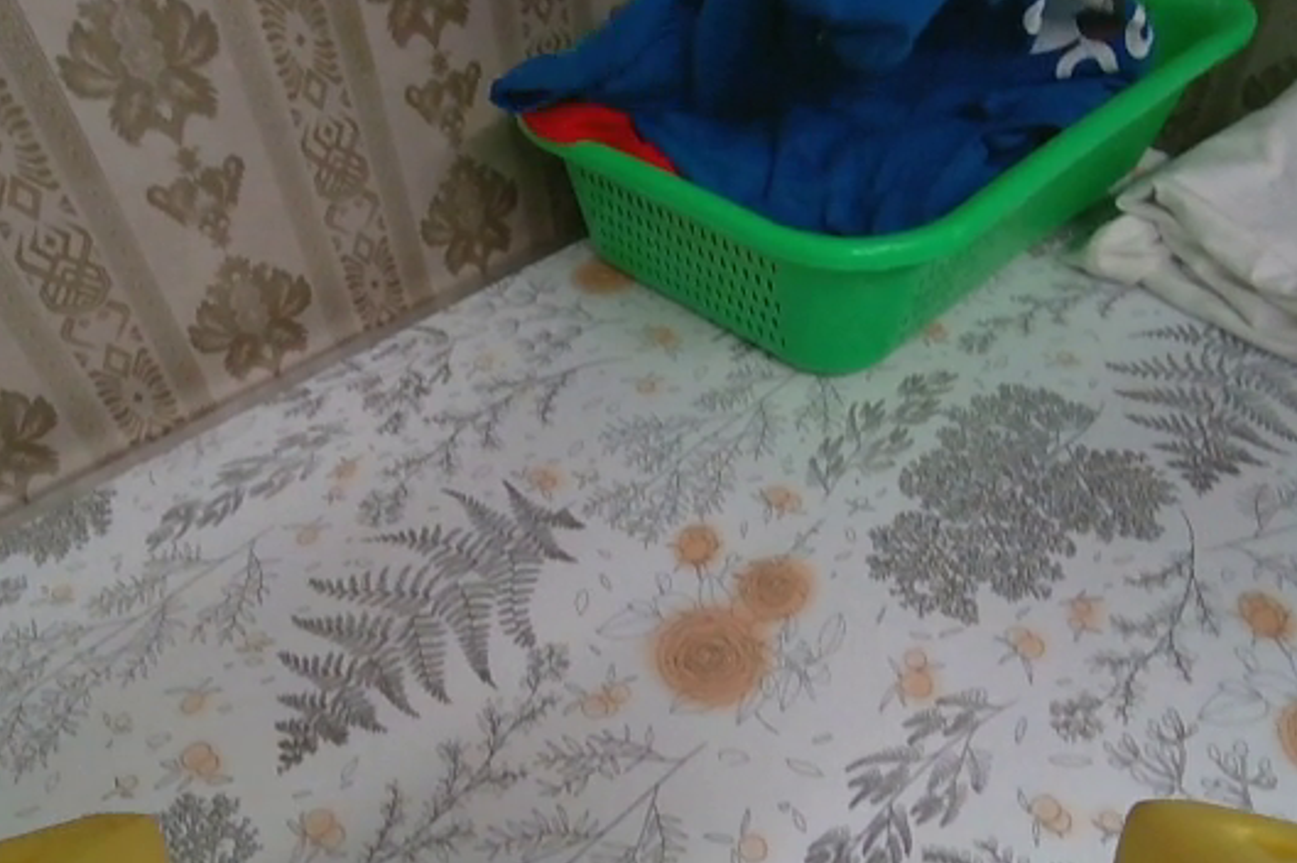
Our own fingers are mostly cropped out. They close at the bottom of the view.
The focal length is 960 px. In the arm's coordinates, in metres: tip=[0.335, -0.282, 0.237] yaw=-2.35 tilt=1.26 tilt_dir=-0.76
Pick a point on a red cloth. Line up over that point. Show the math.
Red cloth: at (604, 138)
Where the gripper would land: below the picture
Error right in the picture ≈ -0.019 m
Error up in the picture ≈ 0.402 m
Picture right, in the arm's axes = (cos(yaw), sin(yaw)) = (cos(-2.35), sin(-2.35)) = (-0.703, -0.711)
Picture up, in the arm's axes = (-sin(yaw), cos(yaw)) = (0.711, -0.703)
Move = error right × picture right + error up × picture up = -0.019 × (-0.703, -0.711) + 0.402 × (0.711, -0.703) = (0.299, -0.269) m
New position = tip + move = (0.335, -0.282) + (0.299, -0.269) = (0.634, -0.551) m
Length of the move = √(0.299² + (-0.269)²) = 0.402 m
Already lined up (within 0.02 m)? 0.402 ≥ 0.02, so no
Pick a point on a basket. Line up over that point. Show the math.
Basket: at (812, 280)
Where the gripper would land: below the picture
Error right in the picture ≈ 0.068 m
Error up in the picture ≈ 0.316 m
Picture right, in the arm's axes = (cos(yaw), sin(yaw)) = (cos(-2.35), sin(-2.35)) = (-0.703, -0.711)
Picture up, in the arm's axes = (-sin(yaw), cos(yaw)) = (0.711, -0.703)
Move = error right × picture right + error up × picture up = 0.068 × (-0.703, -0.711) + 0.316 × (0.711, -0.703) = (0.177, -0.270) m
New position = tip + move = (0.335, -0.282) + (0.177, -0.270) = (0.512, -0.552) m
Length of the move = √(0.177² + (-0.270)²) = 0.323 m
Already lined up (within 0.02 m)? 0.323 ≥ 0.02, so no
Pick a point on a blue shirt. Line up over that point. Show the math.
Blue shirt: at (861, 60)
Where the gripper would land: below the picture
Error right in the picture ≈ 0.085 m
Error up in the picture ≈ 0.337 m
Picture right, in the arm's axes = (cos(yaw), sin(yaw)) = (cos(-2.35), sin(-2.35)) = (-0.703, -0.711)
Picture up, in the arm's axes = (-sin(yaw), cos(yaw)) = (0.711, -0.703)
Move = error right × picture right + error up × picture up = 0.085 × (-0.703, -0.711) + 0.337 × (0.711, -0.703) = (0.180, -0.297) m
New position = tip + move = (0.335, -0.282) + (0.180, -0.297) = (0.515, -0.579) m
Length of the move = √(0.180² + (-0.297)²) = 0.347 m
Already lined up (within 0.02 m)? 0.347 ≥ 0.02, so no
